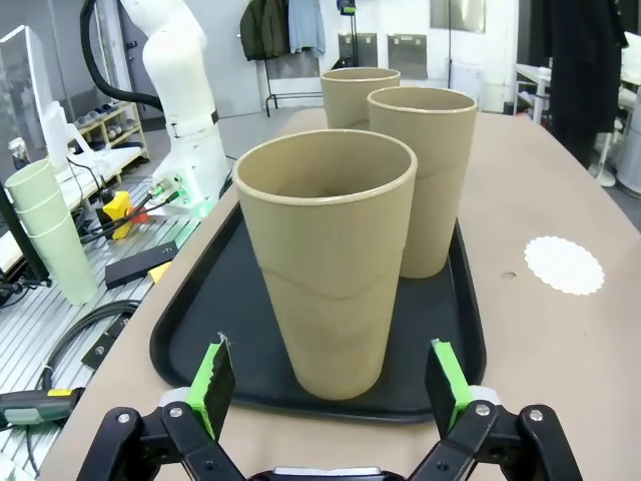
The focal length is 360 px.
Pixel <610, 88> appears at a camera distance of 132.6 centimeters.
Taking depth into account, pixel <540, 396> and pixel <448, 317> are 10.0 centimeters apart.
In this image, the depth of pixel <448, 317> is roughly 28.2 centimeters.
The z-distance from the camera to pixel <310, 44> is 337.0 centimeters.
